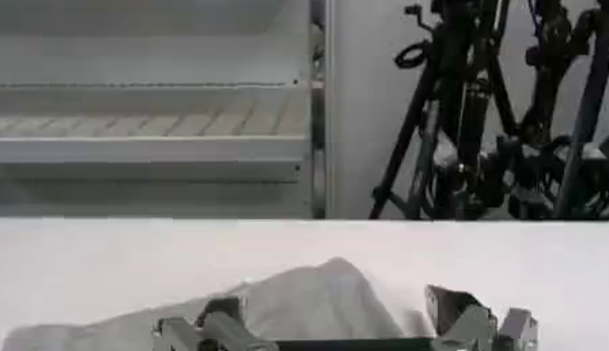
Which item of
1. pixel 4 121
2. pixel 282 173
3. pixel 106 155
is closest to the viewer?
pixel 106 155

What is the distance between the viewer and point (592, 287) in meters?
0.239

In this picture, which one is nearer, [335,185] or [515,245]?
[515,245]

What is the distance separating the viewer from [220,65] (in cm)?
103.5

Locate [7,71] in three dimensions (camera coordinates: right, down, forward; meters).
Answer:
(-0.676, -0.235, 1.077)

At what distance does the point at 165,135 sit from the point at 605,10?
0.774m

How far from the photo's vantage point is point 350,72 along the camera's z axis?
3.673 ft

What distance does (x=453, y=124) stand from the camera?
727mm

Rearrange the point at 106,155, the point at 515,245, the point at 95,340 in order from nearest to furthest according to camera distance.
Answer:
1. the point at 95,340
2. the point at 515,245
3. the point at 106,155

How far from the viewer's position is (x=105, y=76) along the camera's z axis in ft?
3.497

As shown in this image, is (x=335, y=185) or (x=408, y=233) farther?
(x=335, y=185)

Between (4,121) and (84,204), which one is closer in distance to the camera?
(4,121)

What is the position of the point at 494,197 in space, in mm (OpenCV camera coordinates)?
(357, 42, 824)

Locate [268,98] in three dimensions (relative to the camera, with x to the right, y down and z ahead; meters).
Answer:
(-0.072, -0.157, 0.947)

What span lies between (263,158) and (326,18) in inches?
9.38

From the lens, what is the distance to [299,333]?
0.213m

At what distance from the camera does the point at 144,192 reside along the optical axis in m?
1.121

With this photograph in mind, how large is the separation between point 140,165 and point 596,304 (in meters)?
1.041

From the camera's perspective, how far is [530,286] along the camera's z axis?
0.795 feet

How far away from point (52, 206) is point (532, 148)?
1.108 m

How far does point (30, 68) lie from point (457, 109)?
0.947m

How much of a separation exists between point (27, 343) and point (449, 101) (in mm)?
650

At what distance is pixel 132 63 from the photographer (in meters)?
1.050
